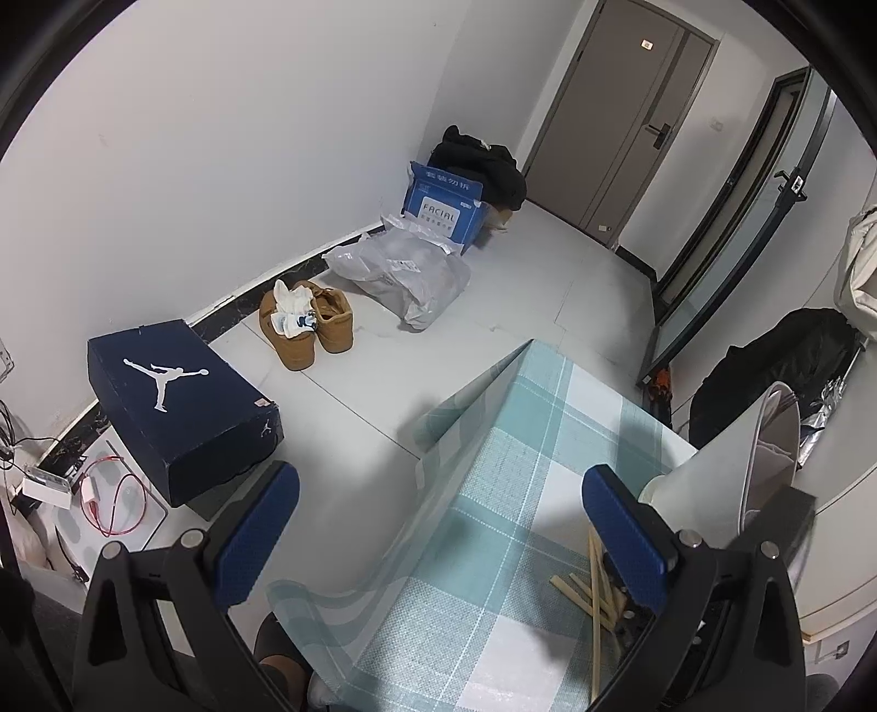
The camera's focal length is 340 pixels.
Out of the chopsticks and the blue carton, closest to the camera is the chopsticks.
The real width of the grey plastic bag is roughly 30.8 centimeters.
From the chopsticks at (595, 597) to the dark blue shoe box at (181, 406) it is 54.6 centimeters.
From the viewpoint of this photo, the grey plastic bag is 83.4 centimeters away.
